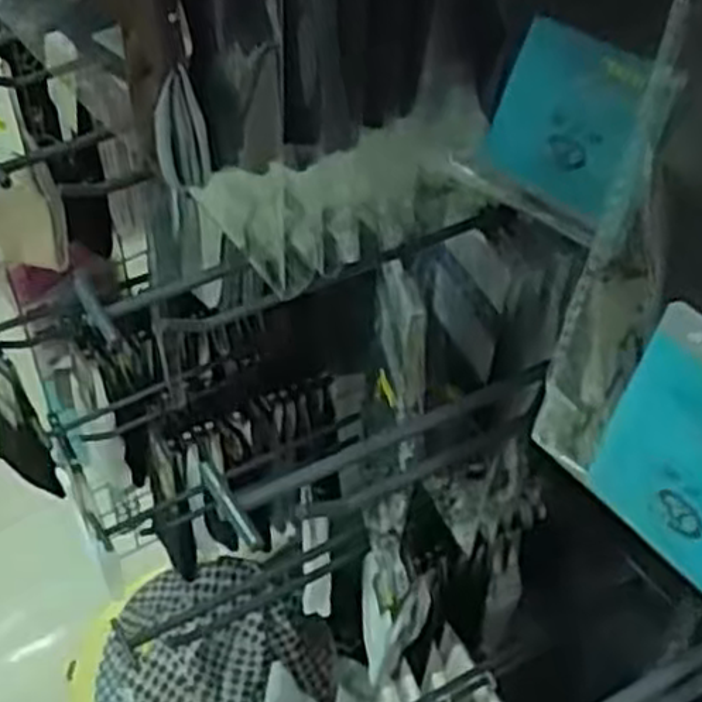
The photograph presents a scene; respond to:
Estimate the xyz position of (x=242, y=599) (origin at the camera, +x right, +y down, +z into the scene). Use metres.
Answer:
(-0.137, 0.312, 1.225)

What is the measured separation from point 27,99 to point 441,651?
1.659 ft

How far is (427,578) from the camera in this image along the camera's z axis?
82.7cm

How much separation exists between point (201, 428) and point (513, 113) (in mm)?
606

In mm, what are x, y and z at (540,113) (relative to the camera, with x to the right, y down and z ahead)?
(60, -76, 330)

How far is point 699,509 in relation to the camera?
0.25m

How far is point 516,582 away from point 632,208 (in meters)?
0.72

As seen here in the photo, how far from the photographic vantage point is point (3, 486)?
80.76 inches

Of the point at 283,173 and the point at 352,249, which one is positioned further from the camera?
the point at 352,249

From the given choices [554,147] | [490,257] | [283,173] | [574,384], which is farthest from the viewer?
[490,257]

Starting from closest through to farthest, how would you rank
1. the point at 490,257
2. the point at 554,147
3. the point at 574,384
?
the point at 574,384 < the point at 554,147 < the point at 490,257

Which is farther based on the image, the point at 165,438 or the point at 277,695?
the point at 277,695

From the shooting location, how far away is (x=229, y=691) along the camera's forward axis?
4.112ft

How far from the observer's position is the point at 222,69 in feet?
1.22

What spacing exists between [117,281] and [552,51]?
65.3cm

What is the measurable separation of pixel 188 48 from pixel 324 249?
0.15 meters

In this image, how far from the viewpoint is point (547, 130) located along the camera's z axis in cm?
33.2

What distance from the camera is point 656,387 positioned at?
0.25 meters

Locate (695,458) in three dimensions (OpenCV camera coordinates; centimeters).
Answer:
(8.3, 2.6, 25.0)

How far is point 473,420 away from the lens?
0.71 metres

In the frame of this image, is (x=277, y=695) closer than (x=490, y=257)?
No

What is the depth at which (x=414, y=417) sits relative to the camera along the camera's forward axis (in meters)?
0.71

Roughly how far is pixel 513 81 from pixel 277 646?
1.11 metres
